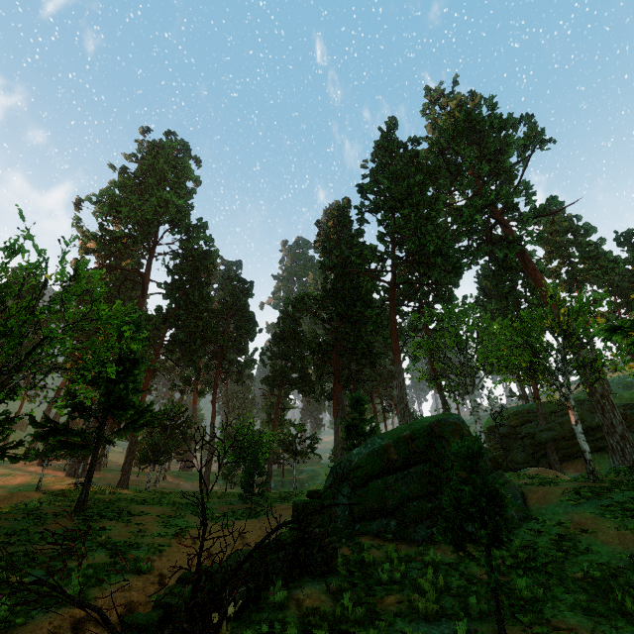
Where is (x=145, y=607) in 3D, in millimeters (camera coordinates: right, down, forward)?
(-4435, 7502, 8180)

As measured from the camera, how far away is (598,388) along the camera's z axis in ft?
87.0

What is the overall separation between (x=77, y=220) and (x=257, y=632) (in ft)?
154

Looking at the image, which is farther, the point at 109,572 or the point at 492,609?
the point at 109,572

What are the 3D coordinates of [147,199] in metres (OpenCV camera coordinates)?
(-24.94, -17.23, 46.53)

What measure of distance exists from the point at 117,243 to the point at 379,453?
152 ft

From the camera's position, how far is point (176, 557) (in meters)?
11.6

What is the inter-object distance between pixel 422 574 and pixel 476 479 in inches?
170

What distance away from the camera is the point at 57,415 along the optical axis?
147ft

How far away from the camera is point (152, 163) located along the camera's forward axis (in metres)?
51.6

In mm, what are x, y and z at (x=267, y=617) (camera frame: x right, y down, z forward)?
(-1059, 6491, 6844)

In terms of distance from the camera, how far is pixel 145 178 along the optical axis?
52438mm

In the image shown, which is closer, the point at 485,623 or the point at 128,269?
the point at 485,623

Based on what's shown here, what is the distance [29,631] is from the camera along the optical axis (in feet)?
21.6

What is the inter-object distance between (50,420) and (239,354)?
2934 cm

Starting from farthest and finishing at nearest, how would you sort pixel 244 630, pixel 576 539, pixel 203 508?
pixel 576 539
pixel 244 630
pixel 203 508

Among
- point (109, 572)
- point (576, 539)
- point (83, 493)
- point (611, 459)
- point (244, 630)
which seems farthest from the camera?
point (611, 459)

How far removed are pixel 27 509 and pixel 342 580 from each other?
58.4 feet

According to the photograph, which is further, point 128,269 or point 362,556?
point 128,269

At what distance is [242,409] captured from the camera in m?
68.0

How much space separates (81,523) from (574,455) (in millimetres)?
44277

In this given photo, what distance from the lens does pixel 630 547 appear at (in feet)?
32.2

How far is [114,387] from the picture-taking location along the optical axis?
62.1ft
